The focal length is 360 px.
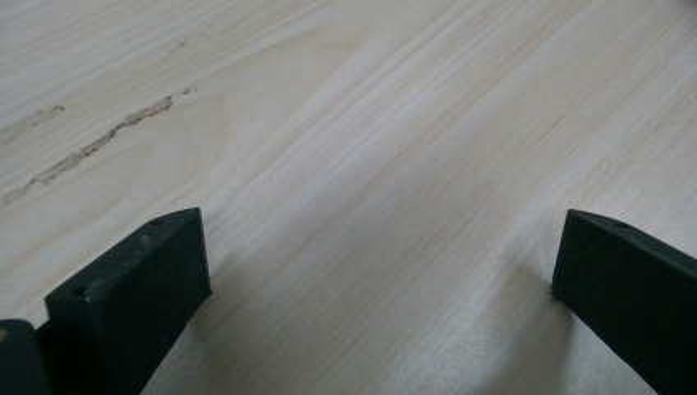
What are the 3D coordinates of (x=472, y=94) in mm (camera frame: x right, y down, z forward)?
(45, -37, 128)

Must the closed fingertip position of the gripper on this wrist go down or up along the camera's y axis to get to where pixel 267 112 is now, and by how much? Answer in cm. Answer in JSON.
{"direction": "up", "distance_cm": 3.7}

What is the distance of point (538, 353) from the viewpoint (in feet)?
0.294

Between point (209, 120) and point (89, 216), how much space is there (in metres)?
0.047

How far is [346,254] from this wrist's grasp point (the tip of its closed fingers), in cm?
1.8

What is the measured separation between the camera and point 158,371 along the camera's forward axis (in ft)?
0.288

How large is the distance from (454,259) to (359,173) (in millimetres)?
39

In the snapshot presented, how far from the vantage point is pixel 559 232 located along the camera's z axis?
10.4 cm

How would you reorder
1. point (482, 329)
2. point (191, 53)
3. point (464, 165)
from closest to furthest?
1. point (482, 329)
2. point (464, 165)
3. point (191, 53)

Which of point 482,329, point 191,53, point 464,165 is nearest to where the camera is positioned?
point 482,329

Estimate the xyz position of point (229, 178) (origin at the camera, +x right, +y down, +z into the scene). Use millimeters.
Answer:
(-38, -6, 112)

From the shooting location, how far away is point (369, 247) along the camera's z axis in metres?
0.102

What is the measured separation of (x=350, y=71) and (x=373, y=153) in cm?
3.7

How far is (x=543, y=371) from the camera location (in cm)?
8.8

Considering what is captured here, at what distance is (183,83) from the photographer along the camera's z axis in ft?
0.428

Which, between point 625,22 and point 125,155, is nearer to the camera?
point 125,155

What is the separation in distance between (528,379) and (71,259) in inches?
4.97

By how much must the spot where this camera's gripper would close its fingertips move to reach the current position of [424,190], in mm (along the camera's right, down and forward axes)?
(14, -10, -3)

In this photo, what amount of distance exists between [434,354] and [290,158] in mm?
71

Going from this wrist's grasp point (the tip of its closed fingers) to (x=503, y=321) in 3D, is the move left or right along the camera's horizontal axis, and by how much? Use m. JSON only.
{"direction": "right", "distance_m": 0.031}

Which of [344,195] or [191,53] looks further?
[191,53]

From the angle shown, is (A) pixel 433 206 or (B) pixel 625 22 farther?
(B) pixel 625 22

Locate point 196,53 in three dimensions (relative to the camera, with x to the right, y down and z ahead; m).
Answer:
(-0.059, -0.056, 0.137)

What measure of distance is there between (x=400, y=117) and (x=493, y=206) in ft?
0.141

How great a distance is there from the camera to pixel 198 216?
8.2 cm

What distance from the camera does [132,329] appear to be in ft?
0.198

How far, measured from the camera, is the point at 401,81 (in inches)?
5.15
